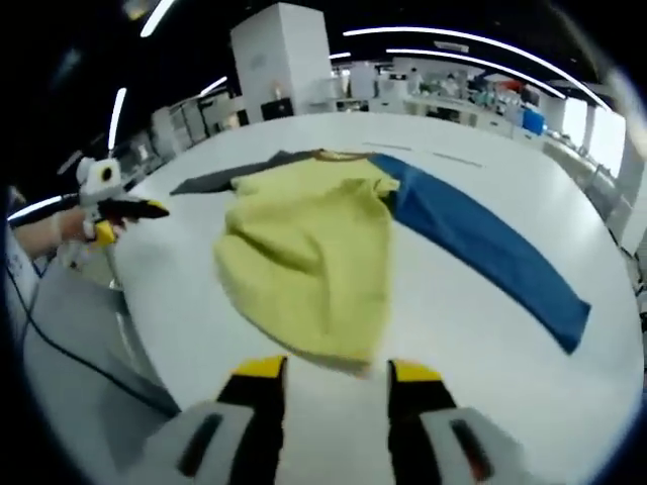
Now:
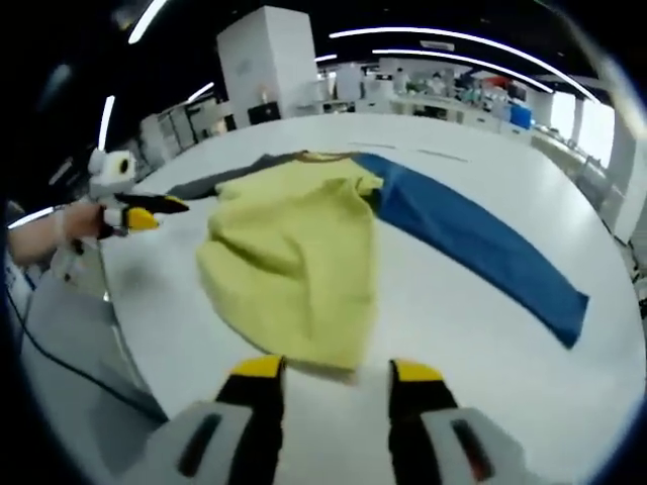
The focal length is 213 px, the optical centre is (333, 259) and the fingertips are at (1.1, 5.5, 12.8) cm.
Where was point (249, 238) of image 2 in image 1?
[267, 234]
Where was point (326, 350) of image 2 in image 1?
[341, 344]
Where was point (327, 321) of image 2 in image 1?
[343, 317]
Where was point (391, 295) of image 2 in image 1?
[404, 296]
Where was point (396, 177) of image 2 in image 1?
[412, 180]
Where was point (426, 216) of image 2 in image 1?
[440, 220]
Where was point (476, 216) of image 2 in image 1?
[487, 222]
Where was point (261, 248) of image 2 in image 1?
[279, 243]
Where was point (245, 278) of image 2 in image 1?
[263, 273]
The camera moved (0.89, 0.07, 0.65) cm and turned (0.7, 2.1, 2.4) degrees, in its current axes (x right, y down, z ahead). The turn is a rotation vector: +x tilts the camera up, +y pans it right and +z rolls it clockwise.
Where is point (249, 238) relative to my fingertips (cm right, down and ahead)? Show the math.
In image 1: (267, 234)
Lens distortion: small
Corrected for the turn = (267, 234) rotated by (-0.7, -2.1, -2.4) degrees = (257, 239)
Disparity in x = 257 - 249 = 8 px, too small to triangulate
Estimated depth ≈ 22.4 cm
Right of the camera ≈ -9.5 cm
Down from the camera ≈ -2.3 cm
From the fingertips = (right, down, depth) - fingertips = (-9.5, -2.3, 22.4) - (1.1, 5.5, 12.8) = (-10.6, -7.8, 9.6) cm
Would the fingertips close on that exact spot? no
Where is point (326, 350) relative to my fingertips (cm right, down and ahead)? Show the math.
In image 1: (341, 344)
Lens distortion: too large to triangulate
Estimated depth ≈ 13.6 cm
Right of the camera ≈ -0.5 cm
Down from the camera ≈ 6.2 cm
From the fingertips = (right, down, depth) - fingertips = (-0.5, 6.2, 13.6) - (1.1, 5.5, 12.8) = (-1.6, 0.7, 0.8) cm
Would the fingertips close on that exact spot? maybe
